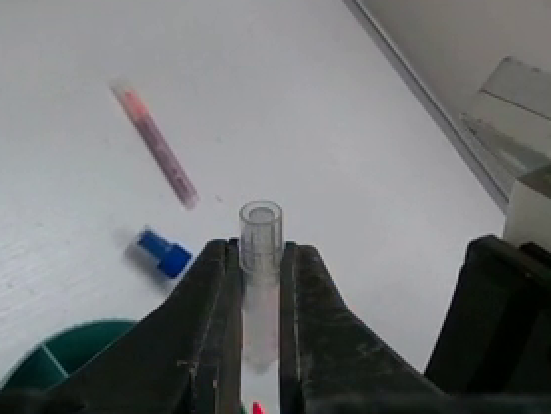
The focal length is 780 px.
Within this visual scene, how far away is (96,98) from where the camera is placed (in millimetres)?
612

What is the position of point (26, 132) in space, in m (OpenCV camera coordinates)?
(-0.179, -0.054, 0.564)

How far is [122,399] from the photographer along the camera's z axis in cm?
7.7

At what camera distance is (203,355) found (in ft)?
0.297

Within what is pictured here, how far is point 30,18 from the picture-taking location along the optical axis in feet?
2.023

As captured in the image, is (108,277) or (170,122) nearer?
(108,277)

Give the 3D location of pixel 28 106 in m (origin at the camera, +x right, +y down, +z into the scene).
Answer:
(-0.182, -0.074, 0.576)

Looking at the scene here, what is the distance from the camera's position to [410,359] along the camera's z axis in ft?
2.167

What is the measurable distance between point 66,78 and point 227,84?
153 mm

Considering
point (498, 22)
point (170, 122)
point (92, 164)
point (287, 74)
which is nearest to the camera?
point (92, 164)

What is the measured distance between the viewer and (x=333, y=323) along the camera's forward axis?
101 millimetres

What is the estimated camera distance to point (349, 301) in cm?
65.3

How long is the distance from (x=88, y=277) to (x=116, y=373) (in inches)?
18.29

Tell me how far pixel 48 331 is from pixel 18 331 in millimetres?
19

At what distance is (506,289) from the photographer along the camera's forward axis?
0.222m

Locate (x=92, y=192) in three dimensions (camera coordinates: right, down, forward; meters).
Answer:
(-0.133, -0.011, 0.570)

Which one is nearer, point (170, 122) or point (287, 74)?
point (170, 122)

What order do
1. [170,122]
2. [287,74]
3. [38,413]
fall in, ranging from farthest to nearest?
[287,74] → [170,122] → [38,413]

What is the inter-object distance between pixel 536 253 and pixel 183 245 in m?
0.386

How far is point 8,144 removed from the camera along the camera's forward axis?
55.2cm

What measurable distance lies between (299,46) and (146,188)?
0.885 feet

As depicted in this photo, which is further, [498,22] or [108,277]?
[498,22]
